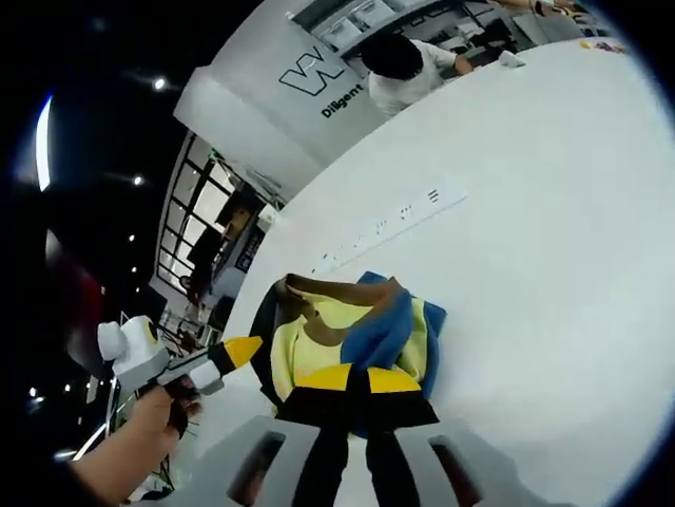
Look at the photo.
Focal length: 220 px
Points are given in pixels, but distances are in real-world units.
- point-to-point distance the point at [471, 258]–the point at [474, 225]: 4.3cm
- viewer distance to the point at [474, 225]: 20.6cm
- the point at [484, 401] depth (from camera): 10.4cm
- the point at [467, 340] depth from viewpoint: 14.3cm
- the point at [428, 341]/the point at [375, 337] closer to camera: the point at [375, 337]
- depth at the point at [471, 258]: 18.7cm
